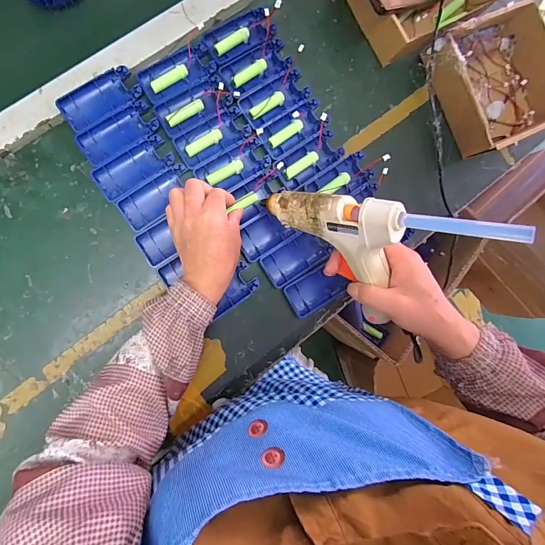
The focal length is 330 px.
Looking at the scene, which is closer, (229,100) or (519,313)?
(229,100)

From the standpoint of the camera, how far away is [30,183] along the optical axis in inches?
14.13

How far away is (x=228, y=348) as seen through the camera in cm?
42.5

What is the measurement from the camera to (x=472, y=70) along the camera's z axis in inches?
17.98

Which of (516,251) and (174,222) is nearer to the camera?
(174,222)

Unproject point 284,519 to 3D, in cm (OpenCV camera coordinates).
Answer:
(0.5, 15.5, 23.3)

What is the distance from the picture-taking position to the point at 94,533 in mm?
237

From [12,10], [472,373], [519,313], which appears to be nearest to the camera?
[472,373]

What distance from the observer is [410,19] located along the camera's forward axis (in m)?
0.45

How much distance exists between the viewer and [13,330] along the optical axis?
0.37 metres

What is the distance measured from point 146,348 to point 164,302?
48 millimetres

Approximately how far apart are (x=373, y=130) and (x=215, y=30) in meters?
0.24

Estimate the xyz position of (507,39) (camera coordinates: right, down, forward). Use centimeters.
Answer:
(32.9, -33.5, 47.5)

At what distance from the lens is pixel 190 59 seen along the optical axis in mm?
379

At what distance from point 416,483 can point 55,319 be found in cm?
38.1

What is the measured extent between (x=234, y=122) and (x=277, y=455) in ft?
1.17

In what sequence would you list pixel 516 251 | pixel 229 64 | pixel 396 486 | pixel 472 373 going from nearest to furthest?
pixel 396 486 < pixel 472 373 < pixel 229 64 < pixel 516 251

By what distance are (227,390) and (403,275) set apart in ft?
0.82

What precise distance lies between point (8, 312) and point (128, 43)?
35.5 cm

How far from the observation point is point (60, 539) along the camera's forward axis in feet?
0.75

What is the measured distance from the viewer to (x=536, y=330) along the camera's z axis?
4.789ft

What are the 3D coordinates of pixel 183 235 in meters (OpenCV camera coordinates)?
(-0.099, -0.042, 0.348)

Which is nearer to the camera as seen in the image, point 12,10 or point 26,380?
point 26,380
